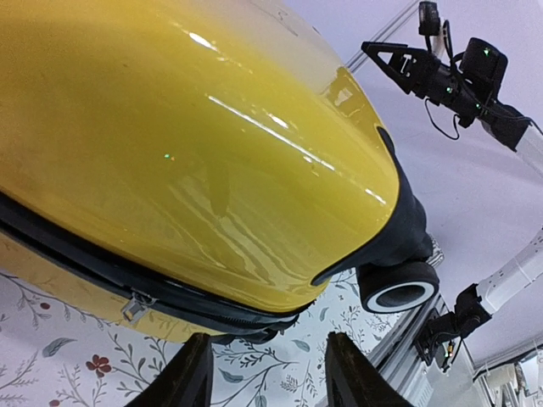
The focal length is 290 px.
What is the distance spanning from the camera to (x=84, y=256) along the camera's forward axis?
10.5 centimetres

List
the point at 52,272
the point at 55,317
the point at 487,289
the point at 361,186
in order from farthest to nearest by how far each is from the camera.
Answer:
1. the point at 487,289
2. the point at 55,317
3. the point at 52,272
4. the point at 361,186

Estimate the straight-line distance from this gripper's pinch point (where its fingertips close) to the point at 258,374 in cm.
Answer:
21.1

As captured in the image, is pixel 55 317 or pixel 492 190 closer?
pixel 55 317

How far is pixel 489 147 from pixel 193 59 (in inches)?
32.90

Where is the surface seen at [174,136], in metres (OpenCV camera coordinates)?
(-0.027, -0.018, 0.078)

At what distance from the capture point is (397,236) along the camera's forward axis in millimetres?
120

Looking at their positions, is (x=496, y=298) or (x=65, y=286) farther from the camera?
(x=496, y=298)

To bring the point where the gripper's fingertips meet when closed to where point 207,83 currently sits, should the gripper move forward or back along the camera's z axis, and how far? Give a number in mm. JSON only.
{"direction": "back", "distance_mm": 23}

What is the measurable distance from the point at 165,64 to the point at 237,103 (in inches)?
0.88

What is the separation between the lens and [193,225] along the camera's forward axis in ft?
0.33

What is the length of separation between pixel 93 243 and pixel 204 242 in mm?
50

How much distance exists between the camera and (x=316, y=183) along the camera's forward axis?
0.09 meters

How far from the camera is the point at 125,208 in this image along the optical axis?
95mm

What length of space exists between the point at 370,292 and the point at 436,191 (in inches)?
27.95

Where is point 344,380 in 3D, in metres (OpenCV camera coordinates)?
(0.021, 0.050, 0.067)

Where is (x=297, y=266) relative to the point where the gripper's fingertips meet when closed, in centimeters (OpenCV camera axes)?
(1.2, -2.3, 2.7)

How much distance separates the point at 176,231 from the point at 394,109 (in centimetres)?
87.8

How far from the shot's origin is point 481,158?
0.64m

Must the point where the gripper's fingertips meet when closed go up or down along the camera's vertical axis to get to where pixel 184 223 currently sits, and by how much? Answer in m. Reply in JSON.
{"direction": "up", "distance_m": 0.043}

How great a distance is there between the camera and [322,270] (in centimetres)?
12.3

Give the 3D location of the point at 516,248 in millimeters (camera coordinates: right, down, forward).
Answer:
(661, 129, 570)

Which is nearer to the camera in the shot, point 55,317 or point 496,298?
point 55,317

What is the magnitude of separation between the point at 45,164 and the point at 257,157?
0.07 metres

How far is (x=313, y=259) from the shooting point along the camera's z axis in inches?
4.63

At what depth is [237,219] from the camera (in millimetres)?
101

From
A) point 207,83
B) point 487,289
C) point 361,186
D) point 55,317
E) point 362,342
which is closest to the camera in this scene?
point 207,83
